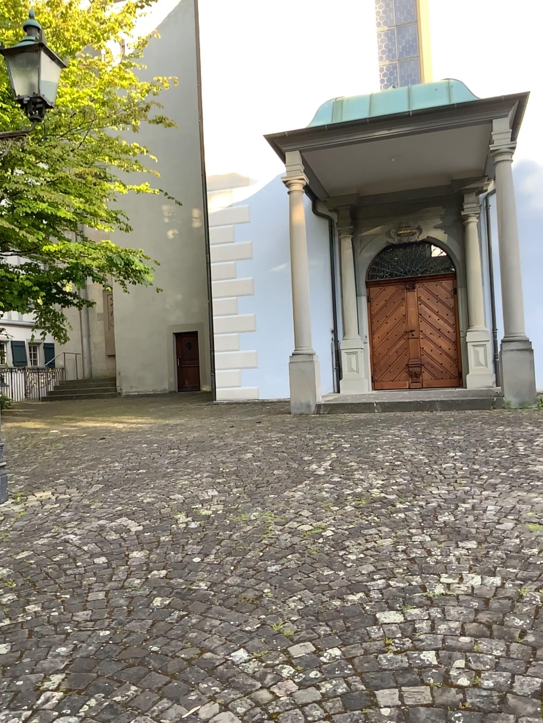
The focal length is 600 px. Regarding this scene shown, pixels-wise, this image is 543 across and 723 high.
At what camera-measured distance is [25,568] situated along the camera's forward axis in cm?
332

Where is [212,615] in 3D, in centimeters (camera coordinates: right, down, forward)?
(-25, 114, 262)

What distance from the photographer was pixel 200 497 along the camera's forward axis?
455cm

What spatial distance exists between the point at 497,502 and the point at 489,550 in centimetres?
78

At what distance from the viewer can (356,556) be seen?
314cm

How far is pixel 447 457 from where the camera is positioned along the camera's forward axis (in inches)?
195

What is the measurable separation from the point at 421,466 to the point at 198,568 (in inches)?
89.5

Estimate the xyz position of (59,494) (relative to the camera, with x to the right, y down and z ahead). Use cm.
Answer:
(-175, 117, 499)

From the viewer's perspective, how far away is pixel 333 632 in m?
2.38

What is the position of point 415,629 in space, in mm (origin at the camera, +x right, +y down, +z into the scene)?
(567, 1079, 2350)

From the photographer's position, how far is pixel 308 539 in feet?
11.4

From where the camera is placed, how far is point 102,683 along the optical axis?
7.11 ft

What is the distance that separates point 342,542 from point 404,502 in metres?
0.76

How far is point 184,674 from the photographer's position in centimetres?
219

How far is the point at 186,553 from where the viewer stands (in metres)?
3.39
